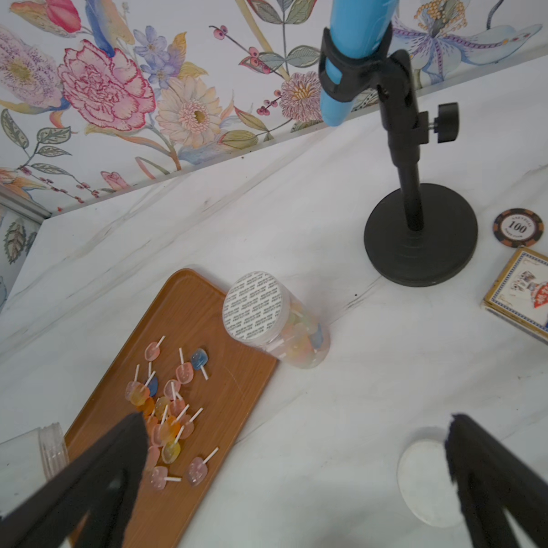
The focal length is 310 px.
Starting above the foil-sealed jar at column 253, row 308, does the gripper need to move left in the image to reach the white lid at column 424, row 479?
[1] yes [2] no
Answer:
2
If a loop walks image rows from top to bottom, which of the foil-sealed jar at column 253, row 308 or the white lid at column 424, row 479 does it hit last?
[1] the white lid [2] the foil-sealed jar
Answer:
1
If a cloth were dragged sideways across the view toward the left, which would be the final one it met, the white lid at column 424, row 479 or the foil-sealed jar at column 253, row 308?
[1] the white lid [2] the foil-sealed jar
Answer:
2
